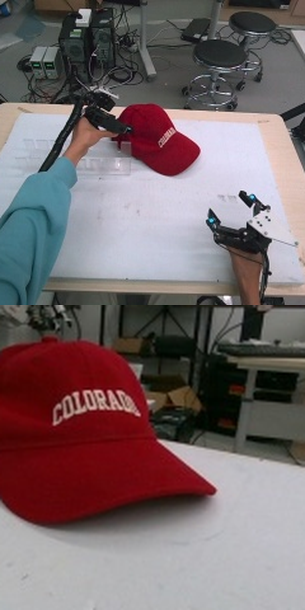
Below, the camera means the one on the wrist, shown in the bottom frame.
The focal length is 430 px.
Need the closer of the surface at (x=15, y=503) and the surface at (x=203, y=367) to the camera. surface at (x=15, y=503)
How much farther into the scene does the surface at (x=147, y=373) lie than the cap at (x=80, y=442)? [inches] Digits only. 116.7
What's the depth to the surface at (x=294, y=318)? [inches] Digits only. 108.4
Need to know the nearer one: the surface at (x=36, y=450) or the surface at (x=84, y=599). surface at (x=84, y=599)
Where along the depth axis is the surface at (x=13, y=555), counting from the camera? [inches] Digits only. 9.1
